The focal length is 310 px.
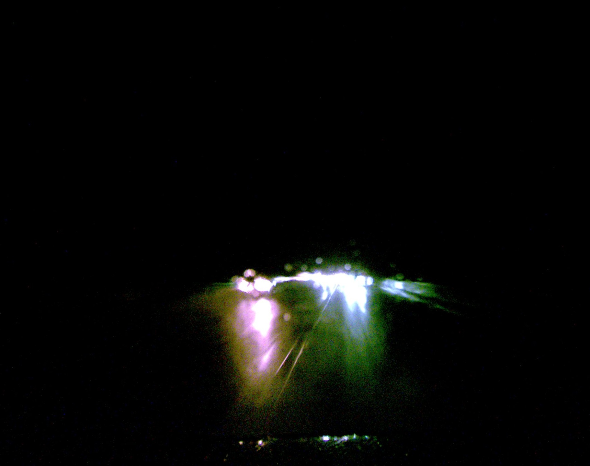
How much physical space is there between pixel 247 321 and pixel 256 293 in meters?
12.5

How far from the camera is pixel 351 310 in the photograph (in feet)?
42.1

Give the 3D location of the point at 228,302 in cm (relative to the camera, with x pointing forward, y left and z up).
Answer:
(1998, 417, -435)

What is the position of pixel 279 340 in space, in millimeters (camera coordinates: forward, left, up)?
(7702, 421, -2692)

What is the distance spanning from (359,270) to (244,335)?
5.93 metres

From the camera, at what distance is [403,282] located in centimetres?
2095

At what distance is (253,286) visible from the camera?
78.6 feet

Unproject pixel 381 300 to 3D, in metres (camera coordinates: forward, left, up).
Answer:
(16.75, -4.77, -3.74)

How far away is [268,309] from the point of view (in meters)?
14.9

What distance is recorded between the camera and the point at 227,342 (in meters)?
7.93

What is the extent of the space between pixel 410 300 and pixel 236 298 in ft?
43.2

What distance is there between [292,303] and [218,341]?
9.82 meters

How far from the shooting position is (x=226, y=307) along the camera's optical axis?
54.6 feet

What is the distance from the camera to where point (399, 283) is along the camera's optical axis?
22.1 metres

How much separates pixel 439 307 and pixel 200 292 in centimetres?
2054

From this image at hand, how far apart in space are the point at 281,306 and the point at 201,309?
403 centimetres

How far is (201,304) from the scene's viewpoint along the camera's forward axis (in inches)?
748

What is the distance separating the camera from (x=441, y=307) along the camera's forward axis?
38.4 feet
